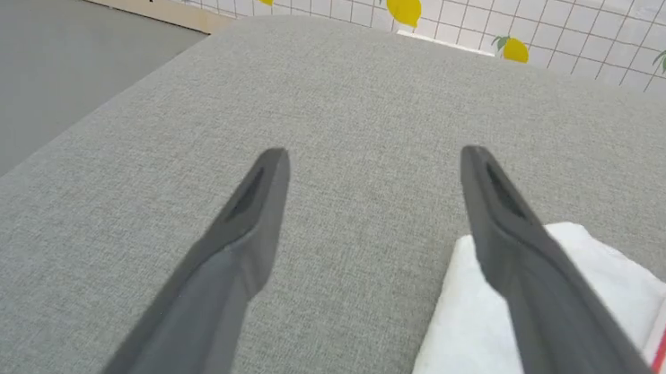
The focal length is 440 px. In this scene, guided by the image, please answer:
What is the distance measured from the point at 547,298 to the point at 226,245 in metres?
0.054

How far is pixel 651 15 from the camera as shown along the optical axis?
28.69 inches

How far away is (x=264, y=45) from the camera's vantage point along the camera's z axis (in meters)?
0.397

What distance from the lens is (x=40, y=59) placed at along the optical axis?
993 millimetres

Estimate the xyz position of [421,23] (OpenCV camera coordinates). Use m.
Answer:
(0.189, -0.351, 0.890)

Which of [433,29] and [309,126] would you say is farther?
[433,29]

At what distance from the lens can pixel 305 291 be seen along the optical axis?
21.4 centimetres

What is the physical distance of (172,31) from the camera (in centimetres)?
111.5

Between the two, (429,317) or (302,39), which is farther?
(302,39)

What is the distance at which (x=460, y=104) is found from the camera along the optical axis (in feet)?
1.076

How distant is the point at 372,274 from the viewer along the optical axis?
22.0cm

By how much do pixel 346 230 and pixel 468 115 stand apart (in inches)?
5.75

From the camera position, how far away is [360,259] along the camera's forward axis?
0.226m

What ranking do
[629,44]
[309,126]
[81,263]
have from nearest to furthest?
[81,263] → [309,126] → [629,44]

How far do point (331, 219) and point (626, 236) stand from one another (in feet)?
0.548

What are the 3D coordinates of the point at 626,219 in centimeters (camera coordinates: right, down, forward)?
(17.3, 1.9, 25.1)

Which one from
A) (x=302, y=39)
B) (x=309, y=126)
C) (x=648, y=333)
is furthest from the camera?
(x=302, y=39)

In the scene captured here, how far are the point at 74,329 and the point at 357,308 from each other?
0.407 feet

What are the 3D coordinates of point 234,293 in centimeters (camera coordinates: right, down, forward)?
(-1.7, 1.8, 7.8)

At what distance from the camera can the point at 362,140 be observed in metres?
0.292

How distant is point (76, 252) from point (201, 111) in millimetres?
129

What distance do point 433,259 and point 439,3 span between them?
0.768 metres

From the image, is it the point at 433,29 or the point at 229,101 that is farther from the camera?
the point at 433,29
